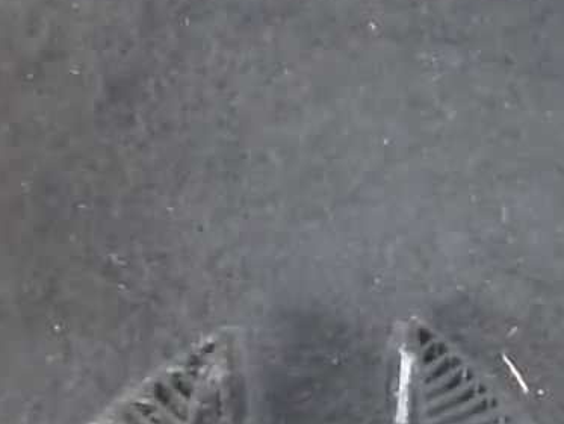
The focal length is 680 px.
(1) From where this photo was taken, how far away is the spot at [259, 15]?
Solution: Roughly 5.7 in.
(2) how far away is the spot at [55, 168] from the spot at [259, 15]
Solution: Roughly 2.0 in.
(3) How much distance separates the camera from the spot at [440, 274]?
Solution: Roughly 5.4 in.
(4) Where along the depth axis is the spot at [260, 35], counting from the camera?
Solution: Roughly 5.6 in.
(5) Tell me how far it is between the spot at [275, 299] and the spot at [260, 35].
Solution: Roughly 2.1 in.
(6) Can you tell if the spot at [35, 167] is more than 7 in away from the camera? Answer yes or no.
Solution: No.
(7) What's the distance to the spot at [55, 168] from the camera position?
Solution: Roughly 5.5 in.
